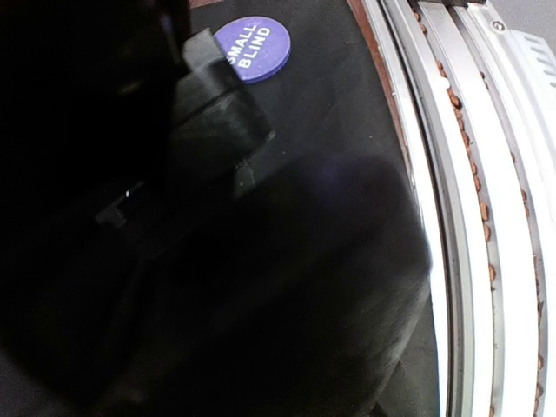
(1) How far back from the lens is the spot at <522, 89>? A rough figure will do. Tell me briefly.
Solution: Roughly 111 millimeters from the viewpoint.
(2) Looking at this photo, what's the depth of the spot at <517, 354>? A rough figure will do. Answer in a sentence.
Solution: Its depth is about 96 millimeters.
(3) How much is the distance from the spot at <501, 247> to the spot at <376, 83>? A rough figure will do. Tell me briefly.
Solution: ~91 millimeters
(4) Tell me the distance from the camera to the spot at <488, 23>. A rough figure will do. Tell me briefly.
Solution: Estimated at 119 millimeters.
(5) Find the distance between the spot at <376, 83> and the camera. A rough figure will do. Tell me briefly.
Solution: 114 millimeters from the camera.
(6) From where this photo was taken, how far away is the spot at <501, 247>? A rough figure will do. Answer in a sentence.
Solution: The camera is 104 millimeters from the spot at <501, 247>.
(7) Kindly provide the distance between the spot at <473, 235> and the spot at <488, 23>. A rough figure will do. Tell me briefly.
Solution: Looks like 132 millimeters.
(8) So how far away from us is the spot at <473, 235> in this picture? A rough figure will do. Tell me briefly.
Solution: Somewhere near 105 millimeters.
